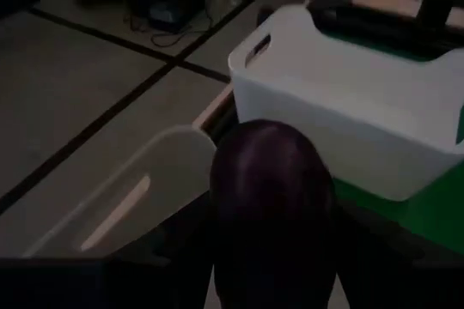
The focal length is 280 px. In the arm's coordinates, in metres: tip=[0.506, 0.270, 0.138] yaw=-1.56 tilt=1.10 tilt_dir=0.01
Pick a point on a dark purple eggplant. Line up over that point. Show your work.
Dark purple eggplant: at (268, 197)
Going straight down, the gripper lands at: (274, 205)
Offset right in the image: about -0.005 m
Offset up in the image: about -0.016 m, after correcting for the viewing angle (in raw pixels, the point is above the landing spot)
Image right, in the arm's axes = (cos(yaw), sin(yaw)) = (cos(-1.56), sin(-1.56)) = (0.011, -1.000)
Image up, in the arm's axes = (-sin(yaw), cos(yaw)) = (1.000, 0.011)
Move = offset right * image right + offset up * image up = -0.005 * (0.011, -1.000) + (-0.016) * (1.000, 0.011) = (-0.016, 0.005) m
Target = tip + move = (0.506, 0.270) + (-0.016, 0.005) = (0.490, 0.275) m
Length of the move = sqrt((-0.016)^2 + 0.005^2) = 0.017 m
Lined up to begin with (within 0.02 m)? 0.017 < 0.02, so yes
